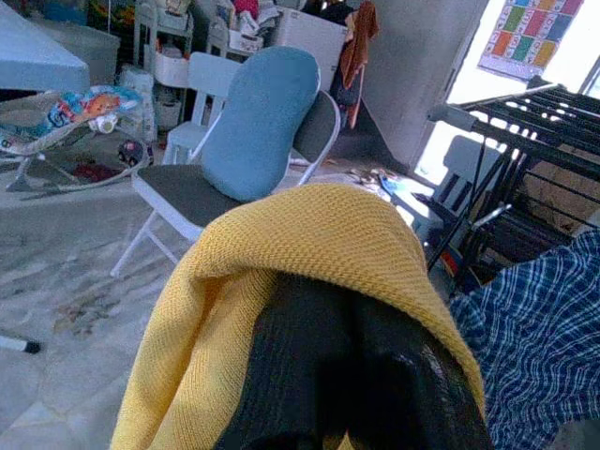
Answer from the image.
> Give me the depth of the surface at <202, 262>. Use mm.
The z-distance from the camera to the surface at <202, 262> is 84 mm.
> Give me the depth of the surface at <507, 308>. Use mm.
The z-distance from the camera to the surface at <507, 308> is 401 mm.
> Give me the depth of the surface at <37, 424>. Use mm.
The z-distance from the camera to the surface at <37, 424> is 786 mm.
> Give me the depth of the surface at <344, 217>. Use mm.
The z-distance from the camera to the surface at <344, 217> is 73 mm.
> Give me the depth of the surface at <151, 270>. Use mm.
The z-distance from the camera to the surface at <151, 270> is 1248 mm.
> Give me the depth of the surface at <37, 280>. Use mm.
The z-distance from the camera to the surface at <37, 280> is 1089 mm.
